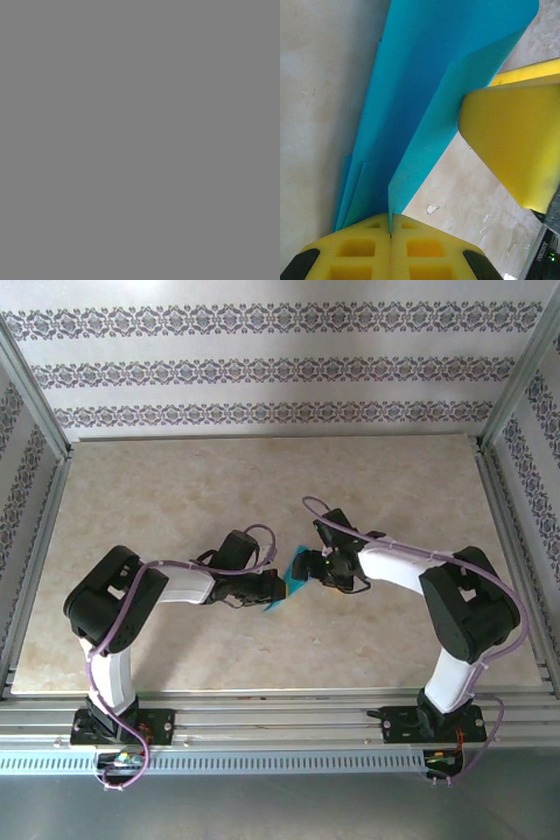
Getting the TCP in line with the paper located at column 428, row 87 takes 13 millimetres right and 53 millimetres up.
For the fingertips to be even with the paper located at column 428, row 87, the arm must advance 15 millimetres.
